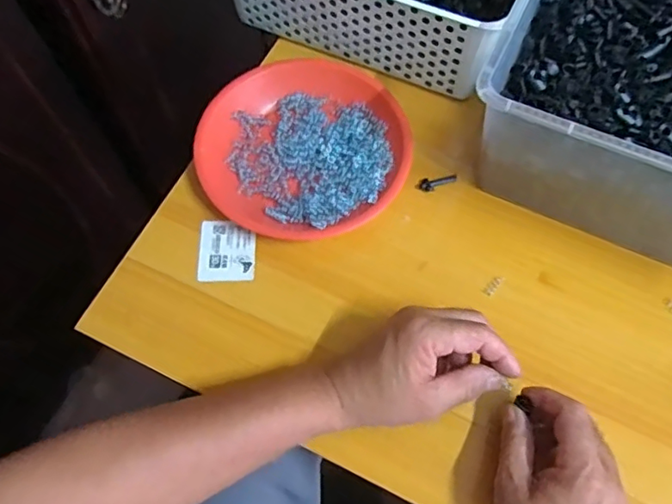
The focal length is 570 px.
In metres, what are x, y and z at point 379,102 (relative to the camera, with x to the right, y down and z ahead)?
(0.042, -0.142, 0.543)

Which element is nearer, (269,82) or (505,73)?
(505,73)

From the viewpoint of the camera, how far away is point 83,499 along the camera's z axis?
13.81 inches

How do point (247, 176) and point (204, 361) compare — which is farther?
point (247, 176)

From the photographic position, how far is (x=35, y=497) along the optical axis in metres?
0.34

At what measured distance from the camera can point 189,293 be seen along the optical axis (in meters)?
0.49

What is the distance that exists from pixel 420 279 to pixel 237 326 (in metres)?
0.16

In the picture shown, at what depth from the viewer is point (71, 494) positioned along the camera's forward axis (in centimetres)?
34.9

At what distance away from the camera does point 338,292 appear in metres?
0.49

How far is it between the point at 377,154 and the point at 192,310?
216 millimetres

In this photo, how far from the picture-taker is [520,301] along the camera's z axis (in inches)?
19.17

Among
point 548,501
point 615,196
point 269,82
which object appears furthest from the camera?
point 269,82

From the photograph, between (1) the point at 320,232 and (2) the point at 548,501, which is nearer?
(2) the point at 548,501

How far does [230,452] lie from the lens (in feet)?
1.25

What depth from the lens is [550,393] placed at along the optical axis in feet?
1.32

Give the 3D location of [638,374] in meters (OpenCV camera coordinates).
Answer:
(0.247, 0.100, 0.465)

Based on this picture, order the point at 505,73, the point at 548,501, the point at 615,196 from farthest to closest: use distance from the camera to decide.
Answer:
the point at 505,73 → the point at 615,196 → the point at 548,501

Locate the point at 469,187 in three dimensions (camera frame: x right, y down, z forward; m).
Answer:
(0.124, -0.059, 0.528)

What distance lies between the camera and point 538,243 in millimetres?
503

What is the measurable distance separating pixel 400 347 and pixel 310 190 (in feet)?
0.61

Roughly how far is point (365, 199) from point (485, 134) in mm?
114

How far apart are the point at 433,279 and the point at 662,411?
207mm

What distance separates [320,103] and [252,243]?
159 mm
